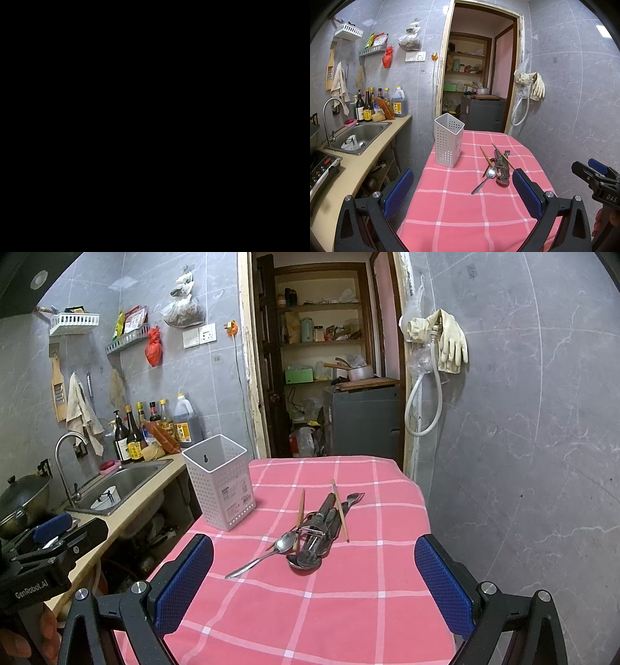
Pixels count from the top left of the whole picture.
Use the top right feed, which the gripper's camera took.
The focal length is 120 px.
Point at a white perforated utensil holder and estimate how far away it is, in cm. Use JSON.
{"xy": [448, 139], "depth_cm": 37.2}
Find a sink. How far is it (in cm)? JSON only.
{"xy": [360, 136], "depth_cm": 65.0}
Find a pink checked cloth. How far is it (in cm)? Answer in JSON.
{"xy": [465, 203], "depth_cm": 26.5}
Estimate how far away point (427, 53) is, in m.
0.765
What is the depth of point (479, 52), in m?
1.867
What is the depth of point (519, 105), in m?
1.030
